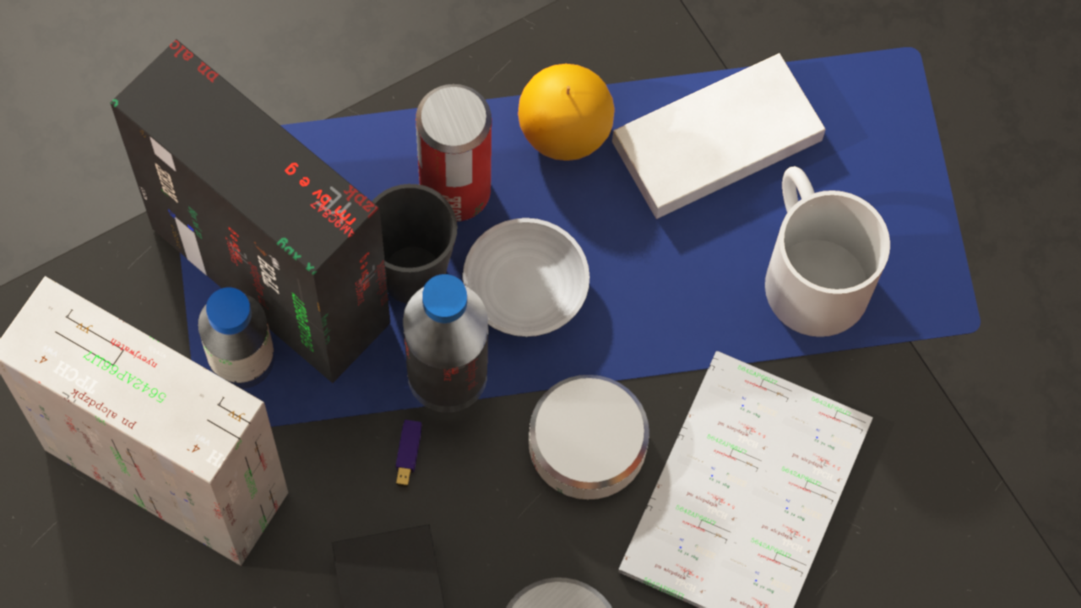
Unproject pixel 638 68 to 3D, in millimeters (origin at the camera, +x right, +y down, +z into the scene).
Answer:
(75, -180, 1843)

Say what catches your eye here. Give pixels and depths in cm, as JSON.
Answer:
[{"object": "bowl", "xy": [527, 276], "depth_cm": 177.6}, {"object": "bottle", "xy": [446, 344], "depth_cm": 162.4}]

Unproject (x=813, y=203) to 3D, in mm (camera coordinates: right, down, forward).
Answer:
(195, -72, 1720)

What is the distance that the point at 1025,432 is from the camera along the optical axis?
2.592 metres

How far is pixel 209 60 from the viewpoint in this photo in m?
2.721

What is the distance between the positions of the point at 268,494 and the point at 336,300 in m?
0.151

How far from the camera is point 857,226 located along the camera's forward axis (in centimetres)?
174.5

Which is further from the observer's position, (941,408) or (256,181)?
(941,408)

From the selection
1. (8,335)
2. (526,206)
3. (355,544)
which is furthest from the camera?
(526,206)

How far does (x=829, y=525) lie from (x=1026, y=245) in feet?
3.369

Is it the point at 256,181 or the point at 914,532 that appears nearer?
the point at 256,181

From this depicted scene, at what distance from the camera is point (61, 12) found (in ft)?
8.979

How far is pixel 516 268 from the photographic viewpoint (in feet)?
5.834

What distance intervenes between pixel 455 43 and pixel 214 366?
3.562 feet

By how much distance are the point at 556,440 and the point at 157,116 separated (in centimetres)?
36.4

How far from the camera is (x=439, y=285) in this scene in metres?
1.600

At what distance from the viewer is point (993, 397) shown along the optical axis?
2.605m

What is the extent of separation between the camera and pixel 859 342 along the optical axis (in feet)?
5.805
